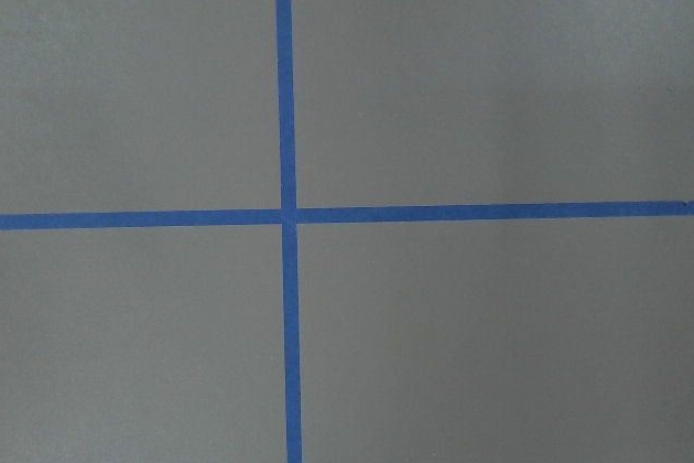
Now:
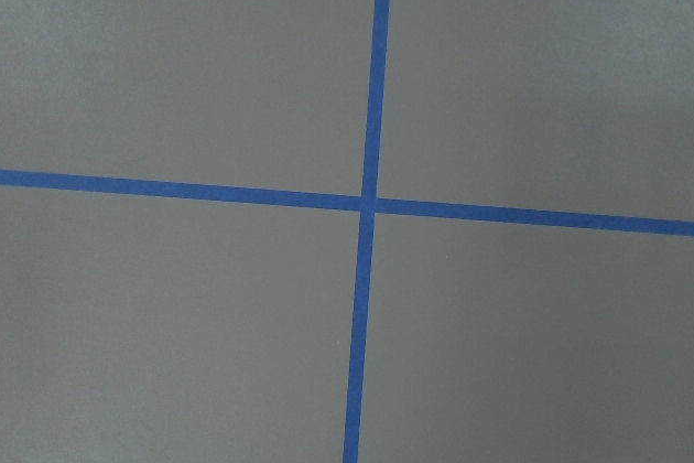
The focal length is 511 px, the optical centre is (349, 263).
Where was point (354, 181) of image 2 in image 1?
[273, 194]
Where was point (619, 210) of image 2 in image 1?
[547, 197]
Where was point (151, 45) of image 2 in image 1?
[56, 77]
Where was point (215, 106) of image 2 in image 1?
[125, 132]
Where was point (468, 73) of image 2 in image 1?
[378, 73]
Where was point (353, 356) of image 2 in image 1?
[288, 370]
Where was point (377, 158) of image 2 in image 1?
[293, 168]
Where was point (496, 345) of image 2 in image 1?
[432, 346]
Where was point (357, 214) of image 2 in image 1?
[279, 226]
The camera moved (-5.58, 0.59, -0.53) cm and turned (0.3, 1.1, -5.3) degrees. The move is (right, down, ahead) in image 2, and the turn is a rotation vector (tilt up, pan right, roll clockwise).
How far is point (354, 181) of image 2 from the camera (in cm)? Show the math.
Same point in image 1: (273, 194)
Lens distortion: small
Corrected for the turn = (273, 194) rotated by (-0.3, -1.1, 5.3) degrees = (270, 189)
Disparity in x = 270 − 354 = -84 px
Pixels from centre = 270 − 349 = -79 px
Depth = (focal length × move right − pixels from centre × move ahead) / disparity = (511 × (-5.58) − (-79) × (-0.53)) / (-84) = (-2851.38 − 41.87) / (-84) = -2893.25 / (-84) = 34.4 cm
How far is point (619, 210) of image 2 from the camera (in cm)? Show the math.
Same point in image 1: (547, 197)
Lens distortion: small
Corrected for the turn = (547, 197) rotated by (-0.3, -1.1, 5.3) degrees = (541, 218)
Disparity in x = 541 − 619 = -78 px
Pixels from centre = 541 − 349 = 192 px
Depth = (focal length × move right − pixels from centre × move ahead) / disparity = (511 × (-5.58) − 192 × (-0.53)) / (-78) = (-2851.38 − (-101.76)) / (-78) = -2749.62 / (-78) = 35.3 cm
